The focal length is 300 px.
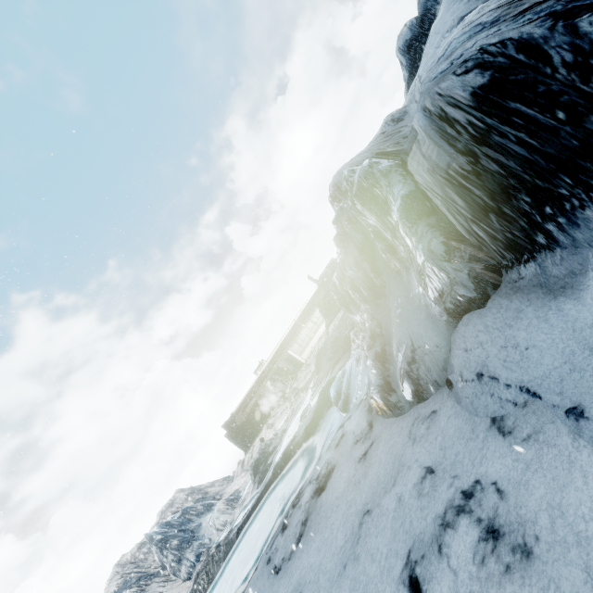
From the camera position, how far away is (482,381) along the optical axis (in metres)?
4.49

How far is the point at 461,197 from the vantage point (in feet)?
14.2

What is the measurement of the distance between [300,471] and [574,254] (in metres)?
13.7

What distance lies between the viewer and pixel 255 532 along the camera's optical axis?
48.9ft

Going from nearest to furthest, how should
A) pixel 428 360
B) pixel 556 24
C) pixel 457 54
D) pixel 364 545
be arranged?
1. pixel 556 24
2. pixel 457 54
3. pixel 364 545
4. pixel 428 360

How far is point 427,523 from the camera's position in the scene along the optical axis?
13.0ft

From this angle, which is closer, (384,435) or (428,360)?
(428,360)

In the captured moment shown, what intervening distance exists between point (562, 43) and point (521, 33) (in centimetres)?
43

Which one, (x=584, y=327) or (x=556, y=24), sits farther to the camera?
(x=584, y=327)

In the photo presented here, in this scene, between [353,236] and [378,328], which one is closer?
[378,328]

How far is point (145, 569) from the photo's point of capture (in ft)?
85.0

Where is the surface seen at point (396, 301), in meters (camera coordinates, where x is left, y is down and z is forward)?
(-2.41, 0.12, 7.17)

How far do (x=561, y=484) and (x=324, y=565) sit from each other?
5303 millimetres

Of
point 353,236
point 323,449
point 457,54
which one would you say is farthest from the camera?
point 323,449

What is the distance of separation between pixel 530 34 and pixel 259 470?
2684cm

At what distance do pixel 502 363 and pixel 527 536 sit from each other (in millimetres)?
2092

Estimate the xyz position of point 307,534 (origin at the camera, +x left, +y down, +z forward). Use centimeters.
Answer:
(-28, 616, 768)

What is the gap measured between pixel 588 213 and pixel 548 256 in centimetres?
69

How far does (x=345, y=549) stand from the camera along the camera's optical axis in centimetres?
567

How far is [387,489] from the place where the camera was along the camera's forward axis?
18.1 ft

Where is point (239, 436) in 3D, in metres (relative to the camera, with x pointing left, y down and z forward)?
(7.54, 18.58, 39.25)

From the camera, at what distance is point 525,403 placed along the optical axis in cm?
367

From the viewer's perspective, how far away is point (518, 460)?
131 inches
